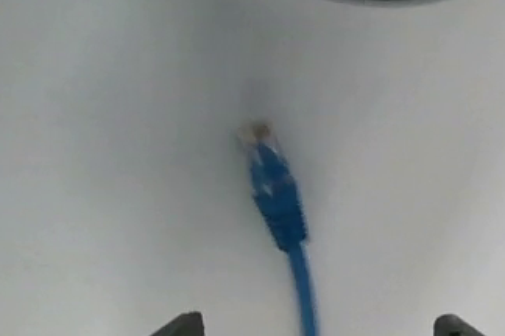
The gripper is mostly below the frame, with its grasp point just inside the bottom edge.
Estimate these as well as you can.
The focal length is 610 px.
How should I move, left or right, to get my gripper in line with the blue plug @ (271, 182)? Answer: left
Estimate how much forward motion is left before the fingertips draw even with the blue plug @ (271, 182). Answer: 6.5 centimeters
